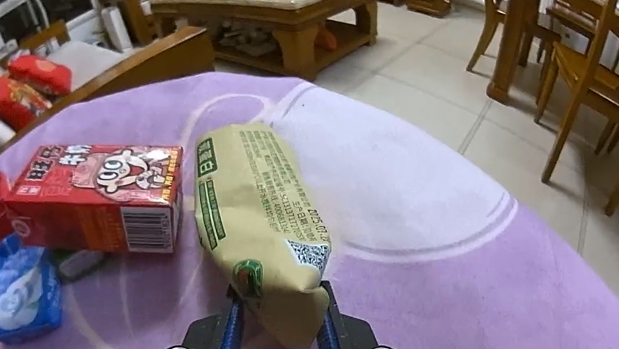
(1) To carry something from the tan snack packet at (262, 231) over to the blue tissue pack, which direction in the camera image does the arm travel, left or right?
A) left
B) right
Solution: A)
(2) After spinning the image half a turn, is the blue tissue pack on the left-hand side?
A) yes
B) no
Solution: B)
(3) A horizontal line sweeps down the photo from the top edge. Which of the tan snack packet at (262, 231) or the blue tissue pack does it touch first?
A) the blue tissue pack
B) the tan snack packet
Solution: B)
